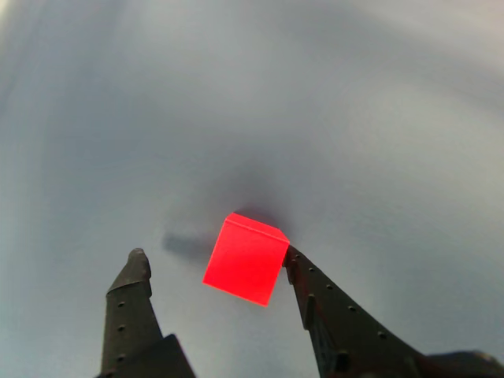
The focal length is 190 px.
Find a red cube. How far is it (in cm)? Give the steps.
Position in the image: (246, 260)
Opposite edges: (214, 246), (280, 270)
Size in the image = sqrt((280 - 214)**2 + (270 - 246)**2) = 70 px
True size ~ 3.9 cm
Depth = focal length * true size / size in the image = 190 * 3.9 / 70 = 10.6 cm
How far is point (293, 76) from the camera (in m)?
0.143
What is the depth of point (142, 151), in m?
0.136
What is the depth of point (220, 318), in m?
0.137
